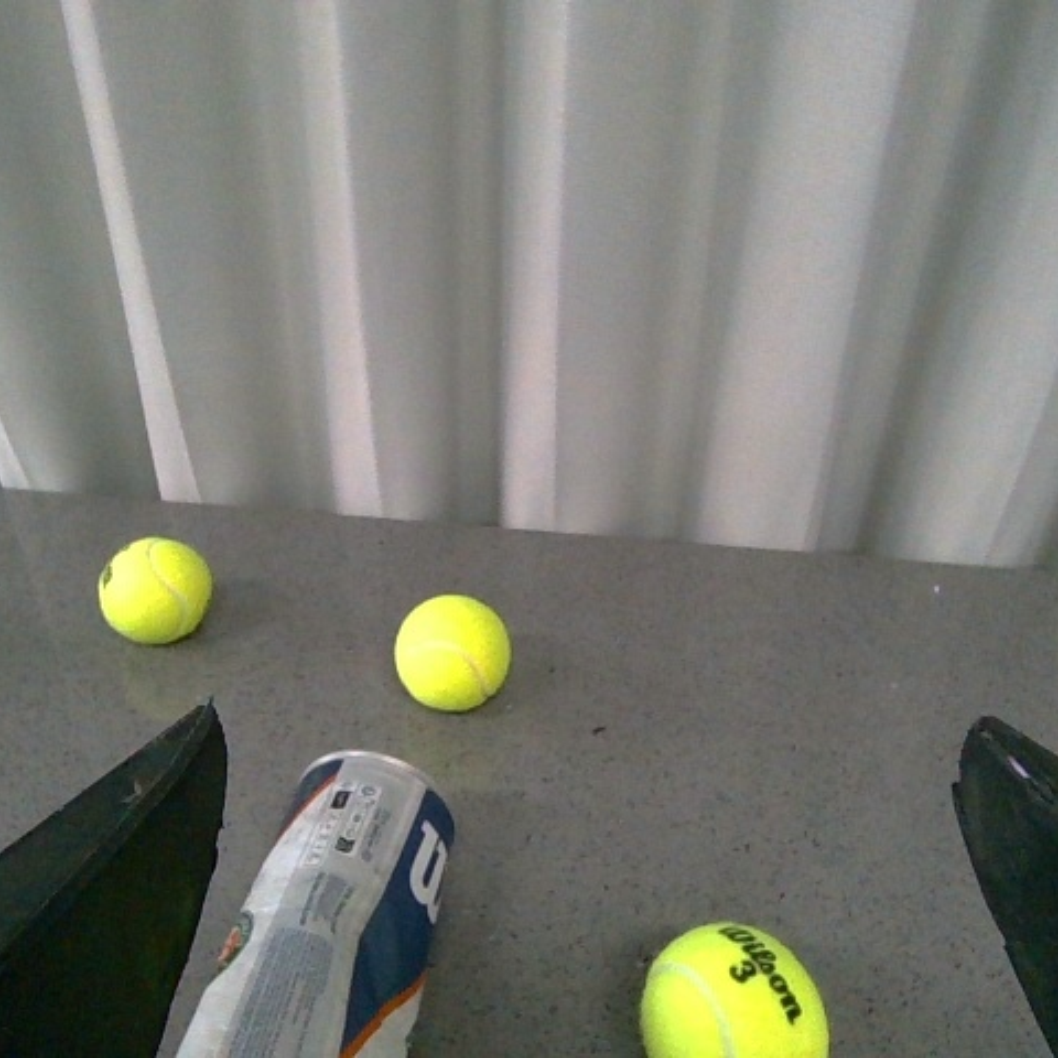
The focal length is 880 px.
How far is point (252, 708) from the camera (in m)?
0.522
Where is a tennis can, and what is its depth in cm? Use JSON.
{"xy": [320, 979], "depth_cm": 30.1}
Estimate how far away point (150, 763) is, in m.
0.086
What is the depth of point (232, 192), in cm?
61.2
